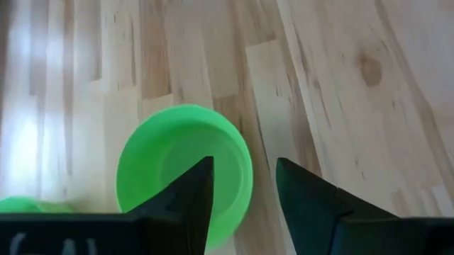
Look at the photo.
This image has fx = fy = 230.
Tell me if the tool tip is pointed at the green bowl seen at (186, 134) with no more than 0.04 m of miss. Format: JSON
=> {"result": false}
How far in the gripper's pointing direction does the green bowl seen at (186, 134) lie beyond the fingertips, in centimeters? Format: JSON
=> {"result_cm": 13}
